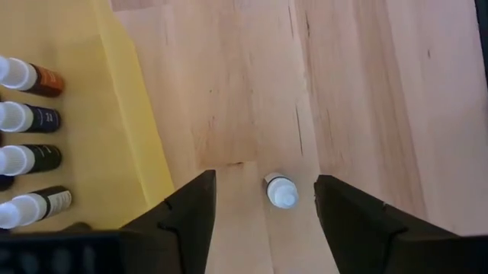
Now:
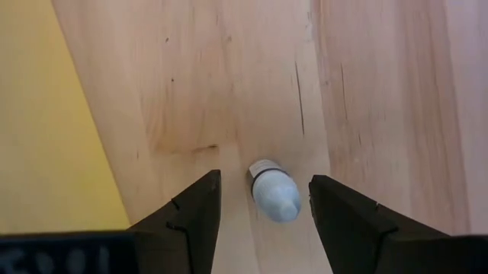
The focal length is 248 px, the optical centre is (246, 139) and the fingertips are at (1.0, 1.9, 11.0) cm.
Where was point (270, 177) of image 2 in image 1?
[280, 183]
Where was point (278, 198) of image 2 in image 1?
[285, 199]
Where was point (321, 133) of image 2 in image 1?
[314, 154]
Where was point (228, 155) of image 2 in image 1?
[249, 169]
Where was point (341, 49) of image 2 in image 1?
[327, 97]
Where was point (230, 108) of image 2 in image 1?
[251, 137]
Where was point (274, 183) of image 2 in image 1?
[282, 188]
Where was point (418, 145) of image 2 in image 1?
[385, 163]
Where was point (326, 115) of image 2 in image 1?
[318, 141]
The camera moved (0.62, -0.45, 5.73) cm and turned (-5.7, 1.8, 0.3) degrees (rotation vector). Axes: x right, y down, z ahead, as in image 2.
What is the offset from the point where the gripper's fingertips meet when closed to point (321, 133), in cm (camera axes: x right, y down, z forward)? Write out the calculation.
Match in image 1: (314, 154)
Lens distortion: small
Without the rotation = (314, 154) rotated by (5.7, -1.8, -0.3) degrees = (306, 129)
Parallax in x = 306 - 321 = -15 px
Pixels from centre = 306 - 246 = 60 px
Depth = (focal length * move right - pixels from centre * move ahead) / parallax = (248 * 0.62 - 60 * 5.73) / (-15) = (153.76 - 343.8) / (-15) = -190.04 / (-15) = 12.7 cm
Right of the camera = (x - centre x) * depth / focal length = (321 - 246) * 12.7 / 248 = 3.8 cm
Down from the camera = (y - centre y) * depth / focal length = (133 - 139) * 12.7 / 248 = -0.3 cm
From the fingertips = (right, down, depth) - fingertips = (3.8, -0.3, 12.7) - (1.0, 1.9, 11.0) = (2.8, -2.2, 1.7) cm
Between the fingers? no
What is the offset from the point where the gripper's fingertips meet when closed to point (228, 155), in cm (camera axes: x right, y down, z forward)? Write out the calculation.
Match in image 1: (249, 169)
Lens distortion: small, but the shift is too small to rely on once the turn is undone
Estimated depth ≈ 12.6 cm
Right of the camera = (x - centre x) * depth / focal length = (228 - 246) * 12.6 / 248 = -0.9 cm
Down from the camera = (y - centre y) * depth / focal length = (155 - 139) * 12.6 / 248 = 0.8 cm
From the fingertips = (right, down, depth) - fingertips = (-0.9, 0.8, 12.6) - (1.0, 1.9, 11.0) = (-1.9, -1.1, 1.6) cm
Between the fingers? no
